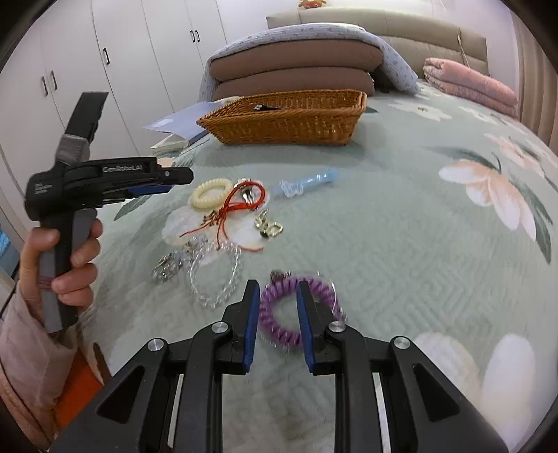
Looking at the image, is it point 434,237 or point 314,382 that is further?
point 434,237

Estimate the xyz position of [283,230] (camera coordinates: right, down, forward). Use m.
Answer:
(0.005, -0.002, 0.194)

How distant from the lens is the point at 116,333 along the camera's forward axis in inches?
5.51

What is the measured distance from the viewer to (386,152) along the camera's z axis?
0.865ft

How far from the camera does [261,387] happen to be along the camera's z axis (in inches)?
4.13

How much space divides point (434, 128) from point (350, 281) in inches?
16.44

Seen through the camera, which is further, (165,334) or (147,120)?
(147,120)

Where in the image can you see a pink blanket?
(467,84)

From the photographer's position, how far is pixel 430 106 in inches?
17.95

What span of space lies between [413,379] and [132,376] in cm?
9.1

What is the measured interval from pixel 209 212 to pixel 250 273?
0.102m

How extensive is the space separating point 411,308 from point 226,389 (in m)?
0.133

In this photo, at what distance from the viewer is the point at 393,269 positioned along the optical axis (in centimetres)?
14.4

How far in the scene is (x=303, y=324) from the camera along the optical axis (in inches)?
3.46

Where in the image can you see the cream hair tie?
(211, 193)

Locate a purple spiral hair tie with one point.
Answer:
(296, 310)

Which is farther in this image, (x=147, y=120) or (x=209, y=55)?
(x=209, y=55)

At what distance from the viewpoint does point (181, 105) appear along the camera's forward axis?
124.2 cm

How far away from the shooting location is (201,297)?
15.8 centimetres

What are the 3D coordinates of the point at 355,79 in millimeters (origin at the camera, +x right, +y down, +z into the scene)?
(253, -498, 535)

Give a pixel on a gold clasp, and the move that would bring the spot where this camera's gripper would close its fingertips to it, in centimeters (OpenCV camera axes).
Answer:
(269, 227), offset (-0.9, -4.1, 7.0)
